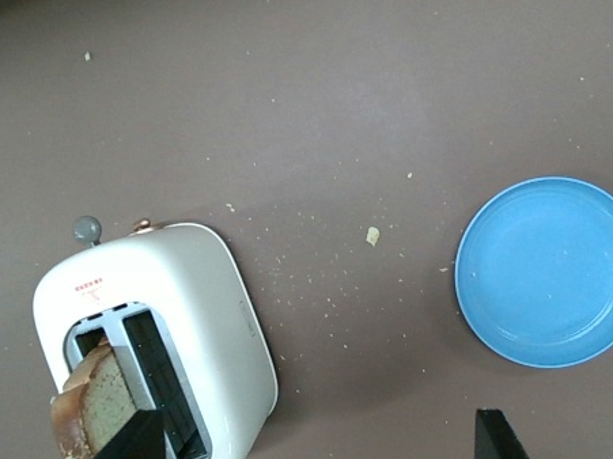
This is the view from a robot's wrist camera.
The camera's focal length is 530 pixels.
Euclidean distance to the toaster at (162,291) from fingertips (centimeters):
28.5
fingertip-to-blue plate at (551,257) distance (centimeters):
44.8
